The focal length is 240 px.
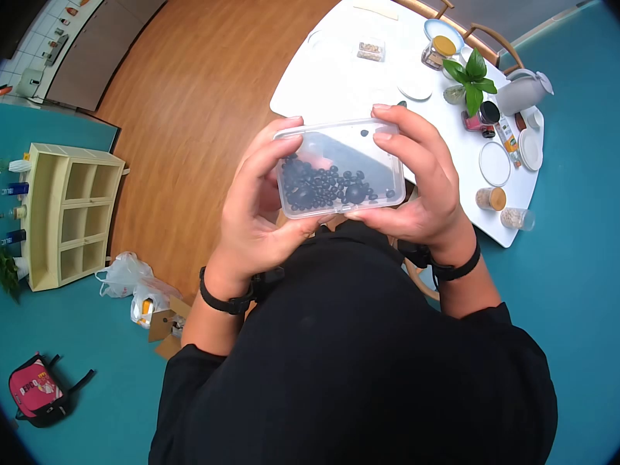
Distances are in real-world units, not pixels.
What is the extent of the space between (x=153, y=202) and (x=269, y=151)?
1.88 meters

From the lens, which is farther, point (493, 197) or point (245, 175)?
point (493, 197)

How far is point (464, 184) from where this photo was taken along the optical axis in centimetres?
76.6

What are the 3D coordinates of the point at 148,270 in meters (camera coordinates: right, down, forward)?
(-1.337, 0.307, 1.619)

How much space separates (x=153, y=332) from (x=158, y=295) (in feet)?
0.87

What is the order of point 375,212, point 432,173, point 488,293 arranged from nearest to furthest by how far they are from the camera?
point 432,173 → point 375,212 → point 488,293

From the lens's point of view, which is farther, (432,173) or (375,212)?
(375,212)

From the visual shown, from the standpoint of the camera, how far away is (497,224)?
2.592ft

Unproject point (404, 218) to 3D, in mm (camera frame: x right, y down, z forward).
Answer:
(84, -13, 201)

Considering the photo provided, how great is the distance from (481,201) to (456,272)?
72.2 cm

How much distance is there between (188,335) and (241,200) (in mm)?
267

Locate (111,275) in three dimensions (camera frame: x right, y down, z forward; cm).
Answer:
(-155.6, 32.4, 135.3)

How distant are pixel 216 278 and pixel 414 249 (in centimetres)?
25.0

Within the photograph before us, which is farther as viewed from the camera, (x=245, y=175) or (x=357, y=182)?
(x=357, y=182)

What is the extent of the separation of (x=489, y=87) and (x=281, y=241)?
2.858 ft

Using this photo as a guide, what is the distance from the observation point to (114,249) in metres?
1.67

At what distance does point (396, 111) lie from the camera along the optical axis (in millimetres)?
157

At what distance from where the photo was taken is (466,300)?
0.27 metres

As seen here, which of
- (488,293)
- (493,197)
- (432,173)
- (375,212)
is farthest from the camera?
(493,197)

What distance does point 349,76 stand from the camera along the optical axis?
0.72m

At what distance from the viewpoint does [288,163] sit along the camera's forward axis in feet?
0.67

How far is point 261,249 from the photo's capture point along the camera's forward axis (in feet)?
0.68

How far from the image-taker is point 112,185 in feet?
4.74
